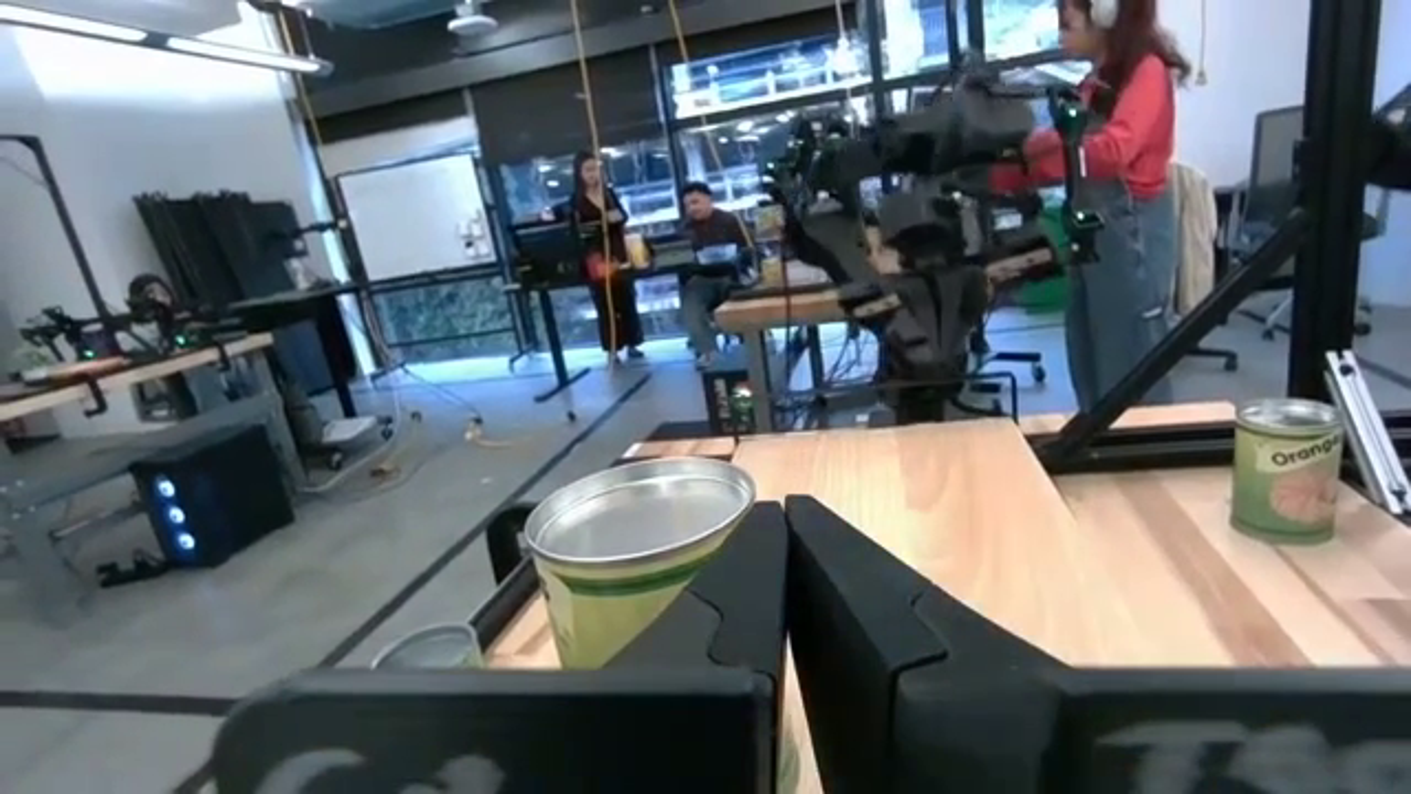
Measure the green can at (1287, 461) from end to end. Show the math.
Real span ≈ 11.1 cm
Edge pixels: (1284, 541), (1291, 400)
Span in the image = √((1291 − 1284)² + (541 − 400)²) = 141 px
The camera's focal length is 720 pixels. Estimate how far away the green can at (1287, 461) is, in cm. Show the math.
Depth = focal length × real span ÷ span in the image = 720 × 11.1 ÷ 141 = 56.7 cm
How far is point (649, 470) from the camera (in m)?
0.234
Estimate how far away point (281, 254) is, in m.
3.983
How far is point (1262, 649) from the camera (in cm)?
45.0
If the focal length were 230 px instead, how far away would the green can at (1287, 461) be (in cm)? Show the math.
Depth = focal length × real span ÷ span in the image = 230 × 11.1 ÷ 141 = 18.1 cm
